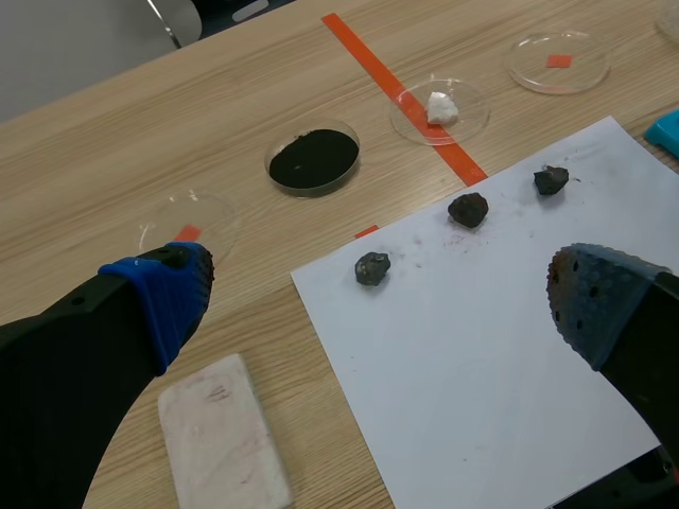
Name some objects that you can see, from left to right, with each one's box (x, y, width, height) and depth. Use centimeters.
- clear petri dish: [137, 190, 101, 77]; 37.8 cm
- white rectangular block: [158, 354, 134, 155]; 25.0 cm
- orange tape strip: [175, 224, 27, 18]; 36.7 cm
- clear petri dish: [264, 119, 96, 78]; 38.5 cm
- black powder: [269, 129, 90, 60]; 38.5 cm
- white paper sheet: [293, 118, 386, 391]; 27.5 cm
- orange tape strip: [321, 13, 166, 173]; 36.5 cm
- dark rock: [354, 252, 36, 34]; 29.8 cm
- clear petri dish: [390, 75, 100, 70]; 40.2 cm
- white rock: [428, 92, 30, 33]; 37.9 cm
- dark rock: [448, 193, 41, 35]; 31.4 cm
- clear petri dish: [505, 31, 105, 63]; 40.1 cm
- dark rock: [534, 165, 35, 30]; 31.4 cm

